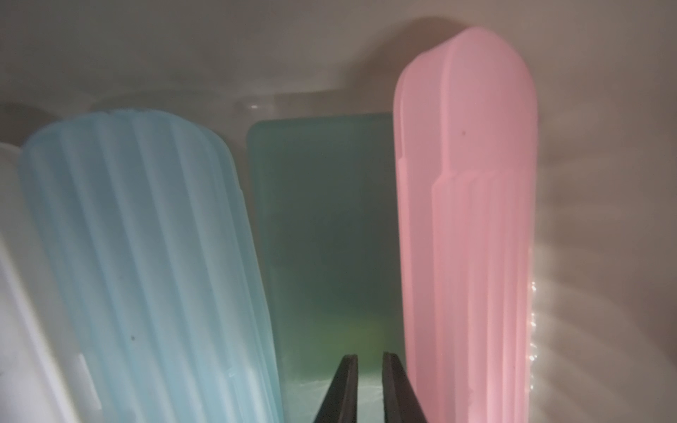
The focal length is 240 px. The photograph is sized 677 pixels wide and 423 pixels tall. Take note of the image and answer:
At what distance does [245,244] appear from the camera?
0.358 ft

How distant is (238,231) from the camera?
0.355 ft

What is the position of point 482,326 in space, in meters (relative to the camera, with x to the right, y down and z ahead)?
(0.057, 0.043, 0.099)

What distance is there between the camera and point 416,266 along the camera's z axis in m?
0.10

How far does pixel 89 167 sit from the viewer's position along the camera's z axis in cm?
9.3

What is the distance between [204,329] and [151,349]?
0.02m

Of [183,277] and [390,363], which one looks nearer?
[390,363]

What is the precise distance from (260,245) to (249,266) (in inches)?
0.42

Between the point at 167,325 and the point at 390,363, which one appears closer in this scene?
the point at 390,363

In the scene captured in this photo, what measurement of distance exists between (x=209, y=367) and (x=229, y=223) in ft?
0.21

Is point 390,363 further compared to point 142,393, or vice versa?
point 142,393

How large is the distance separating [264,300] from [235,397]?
4.7cm

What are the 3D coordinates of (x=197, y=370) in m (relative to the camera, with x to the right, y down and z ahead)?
(-0.069, 0.067, 0.109)

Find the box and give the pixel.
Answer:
(256, 55)

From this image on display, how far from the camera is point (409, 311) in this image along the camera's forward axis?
0.10 m

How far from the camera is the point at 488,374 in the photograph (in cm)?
10.7

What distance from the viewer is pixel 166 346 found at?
0.11m

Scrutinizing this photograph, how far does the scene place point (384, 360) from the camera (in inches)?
3.32
